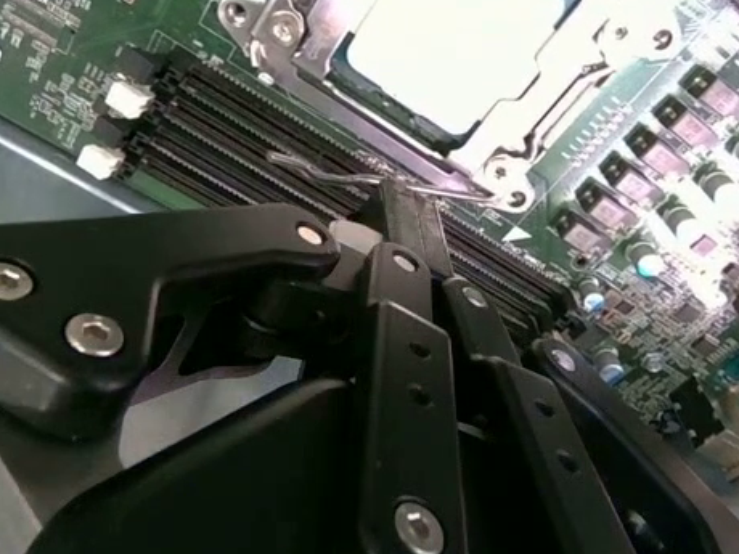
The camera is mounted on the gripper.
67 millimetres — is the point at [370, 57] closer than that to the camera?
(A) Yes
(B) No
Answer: B
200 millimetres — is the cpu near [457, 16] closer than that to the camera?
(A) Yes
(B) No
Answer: A
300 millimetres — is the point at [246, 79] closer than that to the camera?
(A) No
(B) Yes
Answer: B
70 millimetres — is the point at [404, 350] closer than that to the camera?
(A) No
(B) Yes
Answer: A
